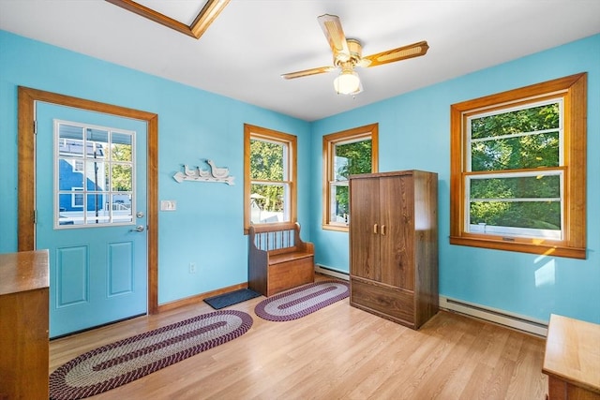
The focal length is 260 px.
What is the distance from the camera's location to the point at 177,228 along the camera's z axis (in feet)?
9.86

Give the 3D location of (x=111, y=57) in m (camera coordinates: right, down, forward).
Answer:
(-1.80, -1.36, 2.48)

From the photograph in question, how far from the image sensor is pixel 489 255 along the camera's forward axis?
8.71 feet

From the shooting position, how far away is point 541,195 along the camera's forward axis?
2.44m

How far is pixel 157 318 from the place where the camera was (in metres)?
2.71

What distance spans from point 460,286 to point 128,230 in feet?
11.8

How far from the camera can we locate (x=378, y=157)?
361 centimetres

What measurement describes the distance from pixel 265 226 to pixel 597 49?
148 inches

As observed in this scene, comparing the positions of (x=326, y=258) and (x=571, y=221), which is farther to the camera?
(x=326, y=258)

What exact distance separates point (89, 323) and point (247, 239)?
1847 mm

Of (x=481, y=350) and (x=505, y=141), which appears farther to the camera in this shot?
(x=505, y=141)

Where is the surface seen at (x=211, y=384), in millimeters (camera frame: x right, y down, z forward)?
(-603, 1257, 1767)

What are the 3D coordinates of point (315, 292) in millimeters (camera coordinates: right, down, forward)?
(204, 1227, 3432)

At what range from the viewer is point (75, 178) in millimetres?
2424

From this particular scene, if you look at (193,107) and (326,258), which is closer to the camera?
(193,107)

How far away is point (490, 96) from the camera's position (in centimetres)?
265

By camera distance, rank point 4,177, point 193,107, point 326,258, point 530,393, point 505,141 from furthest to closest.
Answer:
point 326,258
point 193,107
point 505,141
point 4,177
point 530,393

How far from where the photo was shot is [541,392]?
1.69m

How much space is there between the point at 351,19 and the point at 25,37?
2.68 m

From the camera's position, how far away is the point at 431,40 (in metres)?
2.19

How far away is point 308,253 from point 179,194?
1.94 m

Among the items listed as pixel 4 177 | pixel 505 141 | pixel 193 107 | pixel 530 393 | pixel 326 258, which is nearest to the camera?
pixel 530 393

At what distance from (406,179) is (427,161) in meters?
0.73
